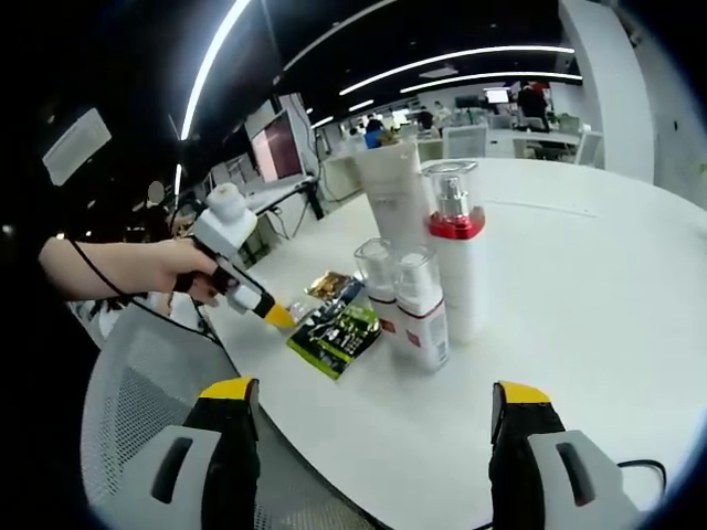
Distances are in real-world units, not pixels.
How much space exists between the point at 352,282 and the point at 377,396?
7.59 inches

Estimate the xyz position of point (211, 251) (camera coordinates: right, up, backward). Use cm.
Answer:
(-18.4, 2.8, -22.9)

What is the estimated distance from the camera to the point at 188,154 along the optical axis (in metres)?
1.105

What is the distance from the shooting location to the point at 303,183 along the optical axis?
0.649 meters

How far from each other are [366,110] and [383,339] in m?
5.377

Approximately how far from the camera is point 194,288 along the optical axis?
235 mm

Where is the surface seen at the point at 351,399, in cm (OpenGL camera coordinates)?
(-1.5, -11.9, -20.0)

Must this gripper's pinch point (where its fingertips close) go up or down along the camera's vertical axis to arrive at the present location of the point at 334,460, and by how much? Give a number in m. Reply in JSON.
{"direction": "down", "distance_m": 0.102}

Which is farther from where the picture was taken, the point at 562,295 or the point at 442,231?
the point at 562,295

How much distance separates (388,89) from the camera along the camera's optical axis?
386.4 centimetres

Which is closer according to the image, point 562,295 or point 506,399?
point 506,399

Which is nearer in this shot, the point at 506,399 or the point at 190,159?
the point at 506,399

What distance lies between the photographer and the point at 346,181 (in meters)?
3.511

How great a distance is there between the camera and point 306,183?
0.658 meters

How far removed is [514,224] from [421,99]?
5.221 meters

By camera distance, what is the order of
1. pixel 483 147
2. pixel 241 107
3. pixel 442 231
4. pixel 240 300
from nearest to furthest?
pixel 442 231
pixel 240 300
pixel 241 107
pixel 483 147

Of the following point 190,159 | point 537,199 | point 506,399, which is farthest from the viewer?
point 190,159

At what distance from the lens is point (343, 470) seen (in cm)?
14.0

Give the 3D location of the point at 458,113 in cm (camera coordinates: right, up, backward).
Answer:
(195.7, 347.3, -382.5)

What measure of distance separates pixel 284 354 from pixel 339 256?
233 mm

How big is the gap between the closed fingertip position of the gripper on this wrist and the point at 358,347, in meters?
0.124

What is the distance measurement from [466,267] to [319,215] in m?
0.824

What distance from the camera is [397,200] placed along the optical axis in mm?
171

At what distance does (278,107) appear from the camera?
0.624 meters

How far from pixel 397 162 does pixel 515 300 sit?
0.204m

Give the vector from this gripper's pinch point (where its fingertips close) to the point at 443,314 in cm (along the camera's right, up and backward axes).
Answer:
(4.5, 2.6, -3.9)

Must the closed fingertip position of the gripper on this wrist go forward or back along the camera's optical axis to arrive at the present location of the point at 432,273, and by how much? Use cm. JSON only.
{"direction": "forward", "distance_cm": 1.9}
